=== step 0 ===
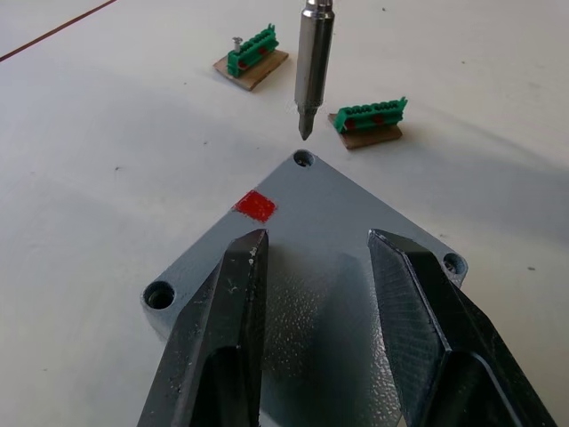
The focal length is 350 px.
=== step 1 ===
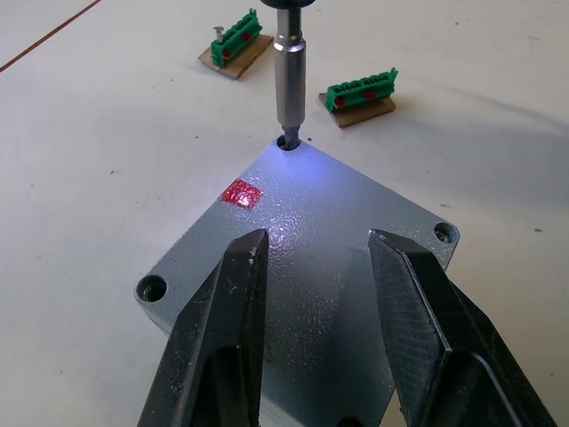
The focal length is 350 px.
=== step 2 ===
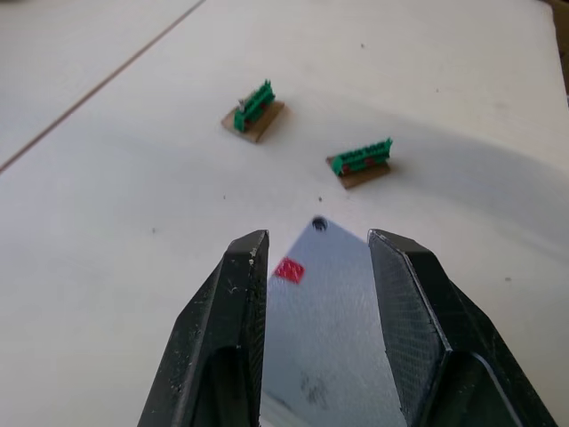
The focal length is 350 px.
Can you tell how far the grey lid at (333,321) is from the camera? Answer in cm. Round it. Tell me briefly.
About 13 cm from the camera.
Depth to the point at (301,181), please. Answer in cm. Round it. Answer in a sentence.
I'd estimate 25 cm.
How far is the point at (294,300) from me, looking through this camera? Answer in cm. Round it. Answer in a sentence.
Its depth is about 14 cm.
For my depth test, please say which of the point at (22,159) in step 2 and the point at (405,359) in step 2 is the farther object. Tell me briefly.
The point at (22,159) in step 2, by depth.
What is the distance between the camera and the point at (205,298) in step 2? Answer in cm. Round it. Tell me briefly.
7 cm, roughly.
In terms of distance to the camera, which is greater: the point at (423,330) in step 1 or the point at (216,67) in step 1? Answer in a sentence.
The point at (216,67) in step 1 lies farther out.
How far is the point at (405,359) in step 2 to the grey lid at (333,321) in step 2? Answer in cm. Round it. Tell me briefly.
About 6 cm.
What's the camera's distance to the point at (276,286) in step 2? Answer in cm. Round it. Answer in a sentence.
I'd estimate 14 cm.
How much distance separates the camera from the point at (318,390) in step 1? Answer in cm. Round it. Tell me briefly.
9 cm from the camera.
